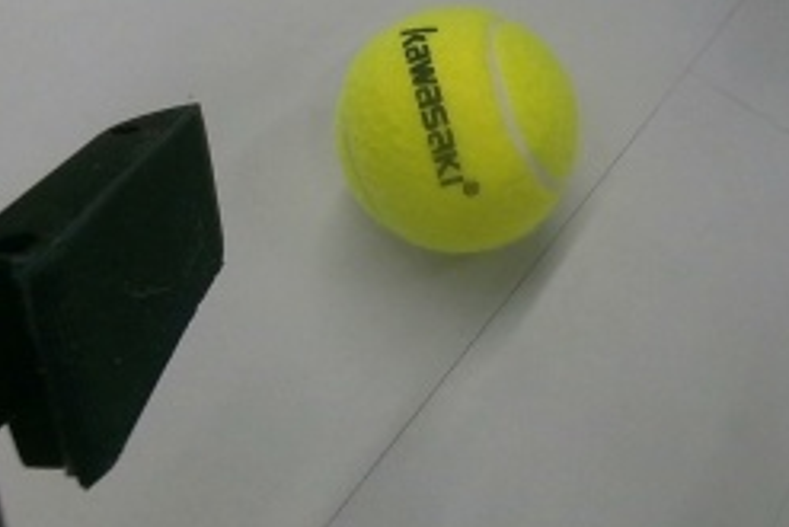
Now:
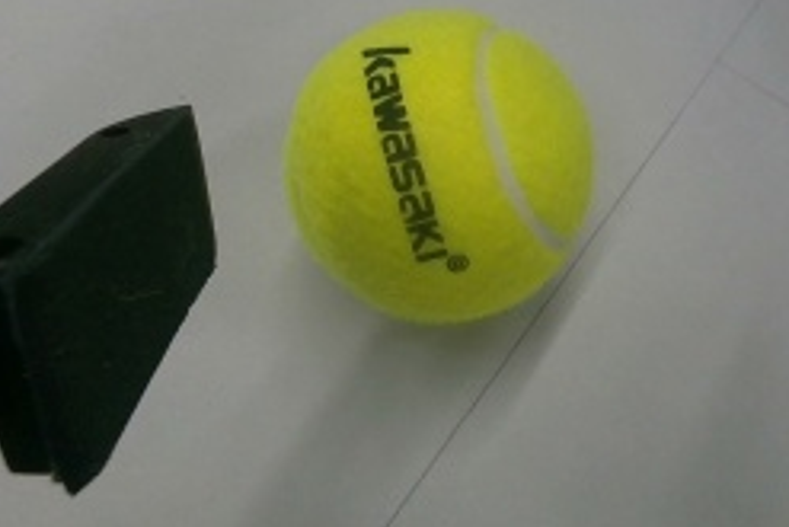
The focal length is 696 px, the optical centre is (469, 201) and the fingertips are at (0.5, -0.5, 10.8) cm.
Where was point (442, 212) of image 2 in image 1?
[460, 145]
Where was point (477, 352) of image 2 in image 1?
[483, 290]
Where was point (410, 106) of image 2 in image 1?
[437, 67]
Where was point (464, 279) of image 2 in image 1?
[476, 202]
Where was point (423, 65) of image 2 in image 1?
[447, 39]
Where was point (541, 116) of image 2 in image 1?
[537, 80]
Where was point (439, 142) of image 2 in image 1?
[459, 93]
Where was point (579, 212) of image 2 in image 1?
[567, 159]
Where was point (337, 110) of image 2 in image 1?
[382, 72]
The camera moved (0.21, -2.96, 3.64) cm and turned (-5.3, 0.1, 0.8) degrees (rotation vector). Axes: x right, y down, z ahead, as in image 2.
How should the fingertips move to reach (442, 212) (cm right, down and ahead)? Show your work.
Match in image 1: (460, 145)
Lens distortion: small
With the camera's turn undone = (460, 145) rotated by (5.3, -0.1, -0.8) degrees = (457, 80)
Shift in y = 80 − 212 = -132 px
Pixels from centre = 80 − 201 = -121 px
Depth = (focal length × move down − pixels from centre × move ahead) / shift = (696 × (-2.96) − (-121) × 3.64) / (-132) = (-2060.16 − (-440.44)) / (-132) = -1619.72 / (-132) = 12.3 cm
Right of the camera = (x − centre x) × depth / focal length = (442 − 469) × 12.3 / 696 = -0.5 cm
Down from the camera = (y − centre y) × depth / focal length = (212 − 201) × 12.3 / 696 = 0.2 cm
From the fingertips = (right, down, depth) − fingertips = (-0.5, 0.2, 12.3) − (0.5, -0.5, 10.8) = (-1.0, 0.7, 1.5) cm
Between the fingers? maybe
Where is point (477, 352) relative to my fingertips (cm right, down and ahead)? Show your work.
Match in image 1: (483, 290)
Lens distortion: small
With the camera's turn undone = (483, 290) rotated by (5.3, -0.1, -0.8) degrees = (482, 225)
Shift in y = 225 − 352 = -127 px
Pixels from centre = 225 − 201 = 24 px
Depth = (focal length × move down − pixels from centre × move ahead) / shift = (696 × (-2.96) − 24 × 3.64) / (-127) = (-2060.16 − 87.36) / (-127) = -2147.52 / (-127) = 16.9 cm
Right of the camera = (x − centre x) × depth / focal length = (477 − 469) × 16.9 / 696 = 0.2 cm
Down from the camera = (y − centre y) × depth / focal length = (352 − 201) × 16.9 / 696 = 3.7 cm
From the fingertips = (right, down, depth) − fingertips = (0.2, 3.7, 16.9) − (0.5, -0.5, 10.8) = (-0.3, 4.2, 6.1) cm
Between the fingers? no
